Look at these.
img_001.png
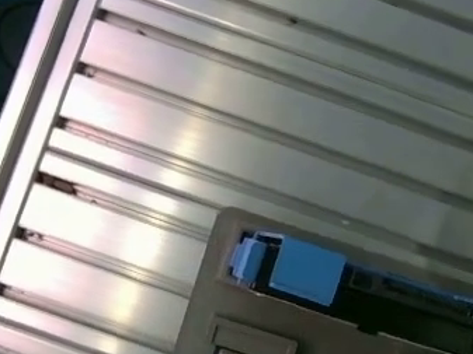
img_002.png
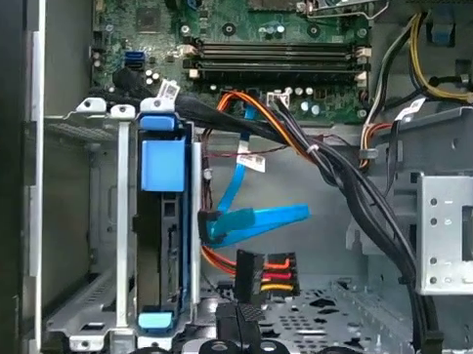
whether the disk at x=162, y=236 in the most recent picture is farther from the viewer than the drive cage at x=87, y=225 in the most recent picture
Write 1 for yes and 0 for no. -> 0
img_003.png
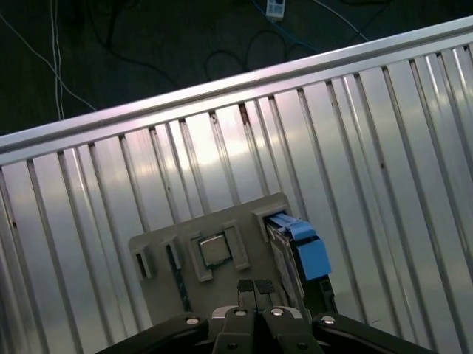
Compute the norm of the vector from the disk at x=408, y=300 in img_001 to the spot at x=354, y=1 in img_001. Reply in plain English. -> Estimated: 24.7 centimeters.
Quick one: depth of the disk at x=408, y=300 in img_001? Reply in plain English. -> 21.9 centimeters, roughly.
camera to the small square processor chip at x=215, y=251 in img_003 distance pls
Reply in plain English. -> Somewhere near 35.6 centimeters.
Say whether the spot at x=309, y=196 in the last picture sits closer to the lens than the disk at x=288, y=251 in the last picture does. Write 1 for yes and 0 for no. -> 0
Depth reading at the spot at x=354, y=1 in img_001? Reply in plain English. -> It's roughly 39.7 centimeters from the lens.
